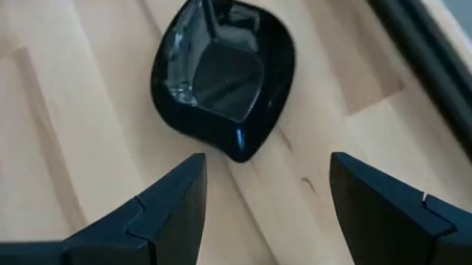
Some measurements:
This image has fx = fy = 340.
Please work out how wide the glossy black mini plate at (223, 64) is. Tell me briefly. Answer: My estimate is 8.4 cm.
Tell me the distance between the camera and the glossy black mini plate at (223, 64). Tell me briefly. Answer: 22.4 cm from the camera.
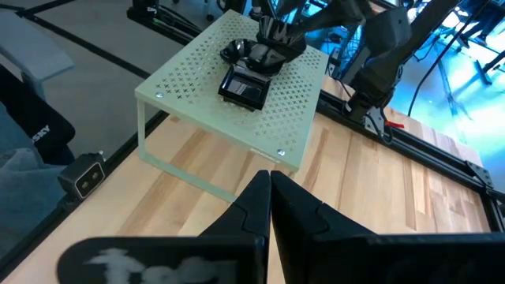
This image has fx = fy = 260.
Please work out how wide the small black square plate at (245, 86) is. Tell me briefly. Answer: My estimate is 6.2 cm.
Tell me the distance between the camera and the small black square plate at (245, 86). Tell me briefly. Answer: 35.2 cm from the camera.
